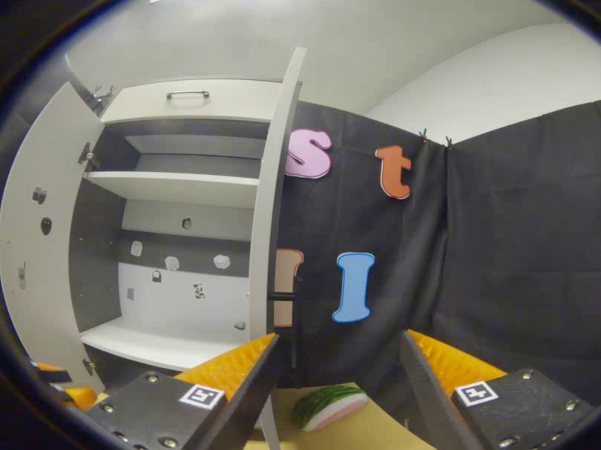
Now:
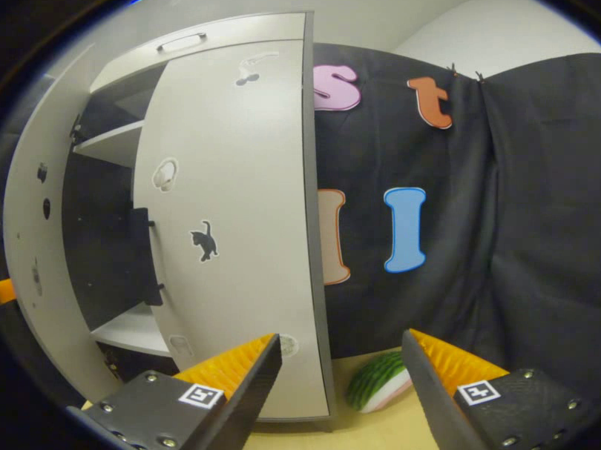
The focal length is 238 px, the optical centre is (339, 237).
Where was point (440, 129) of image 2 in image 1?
[397, 199]
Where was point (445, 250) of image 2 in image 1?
[389, 307]
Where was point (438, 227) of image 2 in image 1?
[384, 287]
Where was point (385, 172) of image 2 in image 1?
[341, 237]
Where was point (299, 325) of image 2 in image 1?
hidden
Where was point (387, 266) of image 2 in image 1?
[335, 316]
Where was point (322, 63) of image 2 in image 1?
[303, 127]
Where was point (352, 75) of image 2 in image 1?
[327, 142]
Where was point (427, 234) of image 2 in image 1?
[373, 292]
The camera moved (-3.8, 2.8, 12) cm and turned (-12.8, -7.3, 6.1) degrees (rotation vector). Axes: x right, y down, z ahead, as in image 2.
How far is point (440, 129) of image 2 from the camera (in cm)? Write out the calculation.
In image 1: (397, 199)
Lens distortion: too large to triangulate
Depth: about 70.3 cm
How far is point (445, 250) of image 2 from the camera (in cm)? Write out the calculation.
In image 1: (389, 307)
Lens distortion: too large to triangulate
Depth: about 74.7 cm
